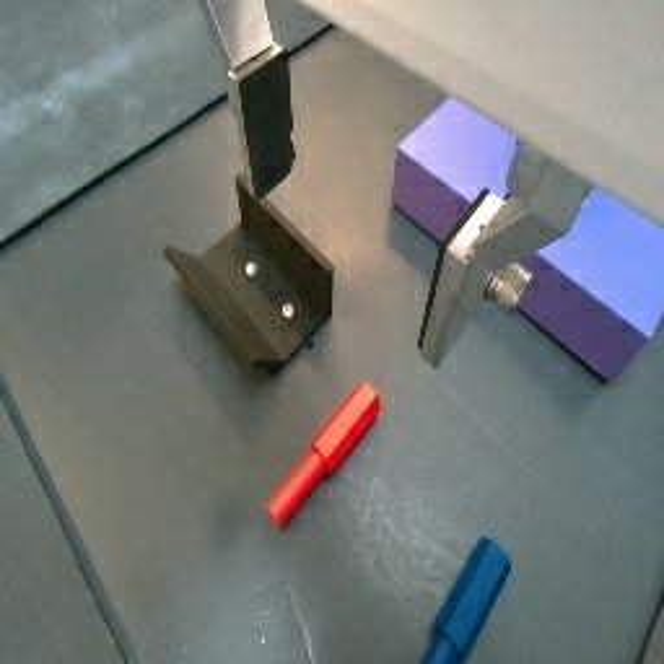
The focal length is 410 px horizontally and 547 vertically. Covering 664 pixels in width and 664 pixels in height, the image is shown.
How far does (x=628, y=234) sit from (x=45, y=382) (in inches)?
19.20

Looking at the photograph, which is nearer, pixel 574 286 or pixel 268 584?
pixel 268 584

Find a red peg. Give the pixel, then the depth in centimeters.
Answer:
(325, 455), 28.3 centimeters

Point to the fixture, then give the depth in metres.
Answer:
(255, 294), 0.359 metres

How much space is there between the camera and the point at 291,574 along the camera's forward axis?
268 mm

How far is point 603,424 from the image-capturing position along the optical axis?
316 millimetres

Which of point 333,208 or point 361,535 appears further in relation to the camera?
point 333,208

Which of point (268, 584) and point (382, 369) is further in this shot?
point (382, 369)

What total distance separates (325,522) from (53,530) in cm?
18.3

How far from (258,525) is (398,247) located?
23.0cm

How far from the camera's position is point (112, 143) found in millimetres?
431

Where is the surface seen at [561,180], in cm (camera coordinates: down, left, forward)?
(-2.3, -4.9, 8.3)

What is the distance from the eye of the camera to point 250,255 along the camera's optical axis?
37.9 centimetres

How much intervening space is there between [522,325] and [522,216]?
292 millimetres

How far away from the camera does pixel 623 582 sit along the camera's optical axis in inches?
10.51

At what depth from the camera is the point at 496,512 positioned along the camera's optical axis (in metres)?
0.286

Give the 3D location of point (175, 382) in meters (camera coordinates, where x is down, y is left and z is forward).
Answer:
(0.031, 0.122, 0.329)

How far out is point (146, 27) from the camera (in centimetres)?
44.7

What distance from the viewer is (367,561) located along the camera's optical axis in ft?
0.891
